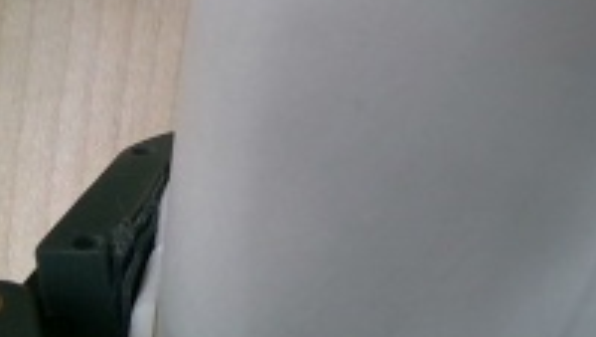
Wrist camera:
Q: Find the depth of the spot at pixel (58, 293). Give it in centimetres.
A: 7.5 centimetres
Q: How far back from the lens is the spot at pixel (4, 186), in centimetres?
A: 14.2 centimetres
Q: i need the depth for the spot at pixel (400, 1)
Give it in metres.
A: 0.048 metres
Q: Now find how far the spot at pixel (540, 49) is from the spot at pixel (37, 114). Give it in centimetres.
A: 12.2 centimetres
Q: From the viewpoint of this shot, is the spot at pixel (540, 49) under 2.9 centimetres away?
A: No
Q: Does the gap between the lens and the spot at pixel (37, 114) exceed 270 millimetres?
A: No
